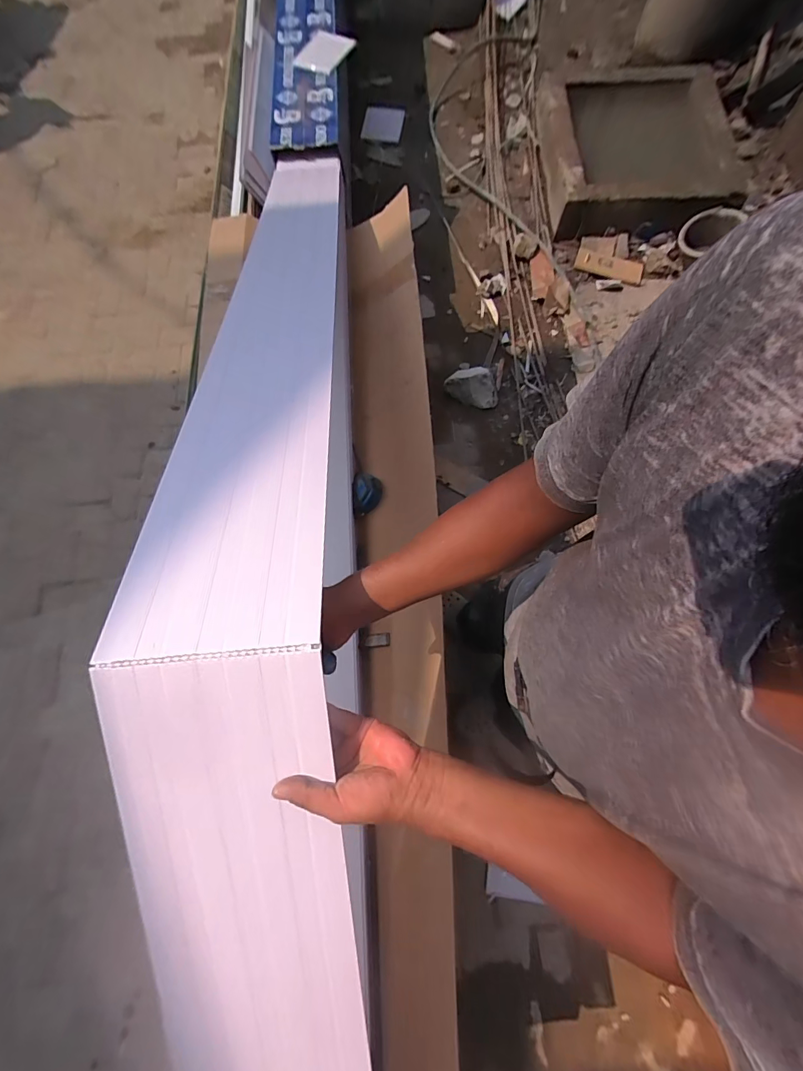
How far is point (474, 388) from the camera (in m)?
1.696
